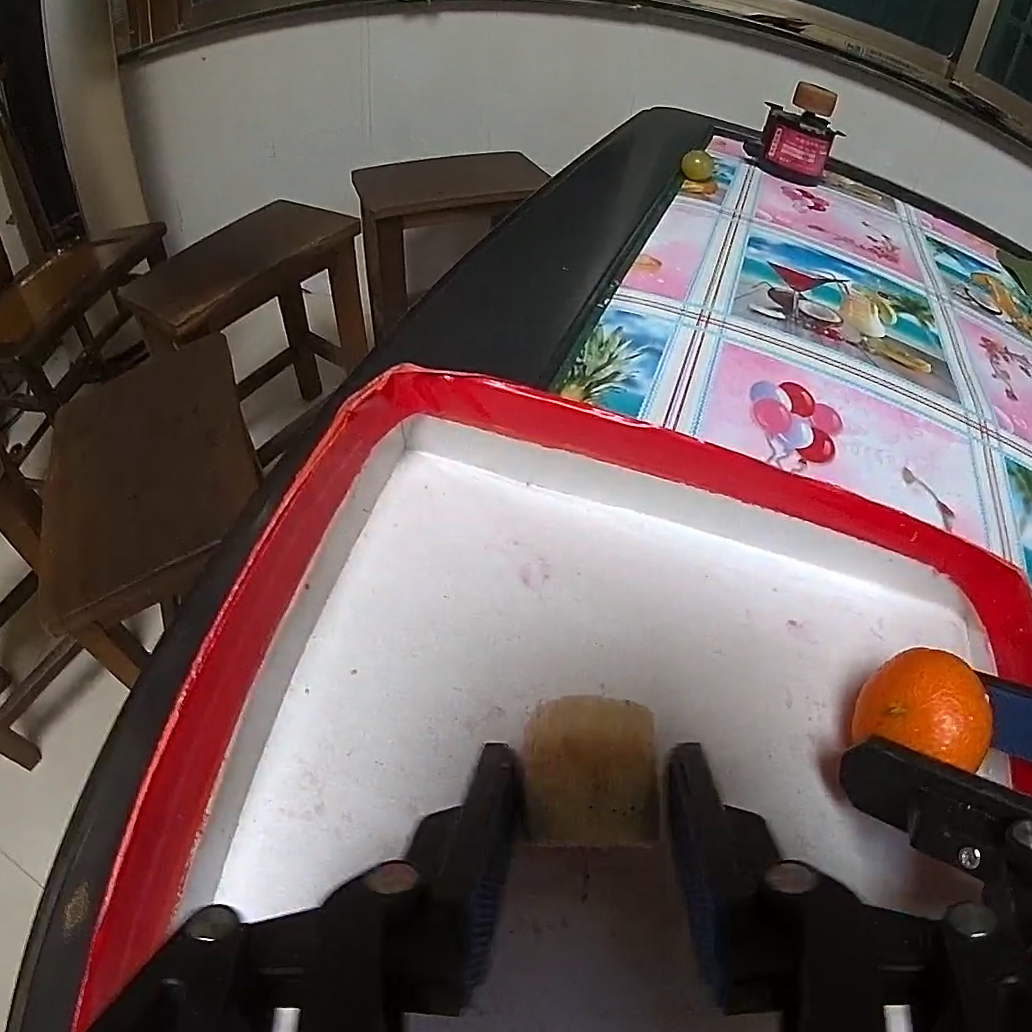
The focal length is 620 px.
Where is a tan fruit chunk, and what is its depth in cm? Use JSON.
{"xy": [588, 771], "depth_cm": 10.7}
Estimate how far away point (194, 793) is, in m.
0.099
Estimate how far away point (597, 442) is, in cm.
16.1
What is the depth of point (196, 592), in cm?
14.9
